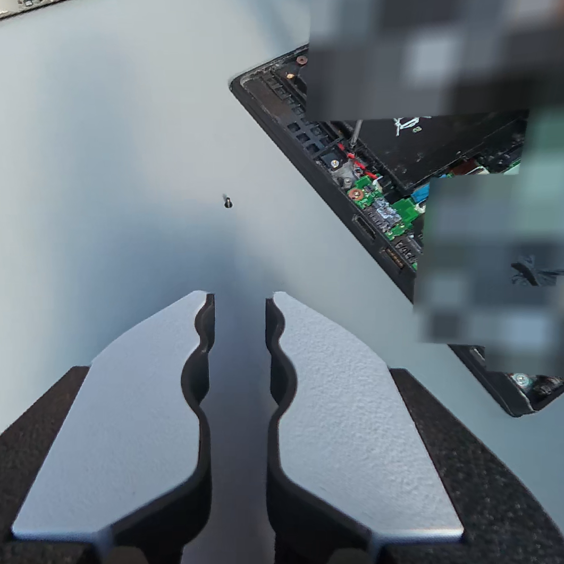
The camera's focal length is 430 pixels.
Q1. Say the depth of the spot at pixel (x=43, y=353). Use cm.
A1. around 17.1 centimetres

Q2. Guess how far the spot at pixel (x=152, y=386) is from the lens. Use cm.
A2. around 8.4 centimetres

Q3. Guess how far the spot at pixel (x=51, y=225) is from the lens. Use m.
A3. around 0.199 metres

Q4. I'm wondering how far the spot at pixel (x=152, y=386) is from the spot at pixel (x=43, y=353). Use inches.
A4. around 4.5 inches

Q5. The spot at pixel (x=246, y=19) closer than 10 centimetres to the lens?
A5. no

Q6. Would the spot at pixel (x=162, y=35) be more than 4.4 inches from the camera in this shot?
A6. yes

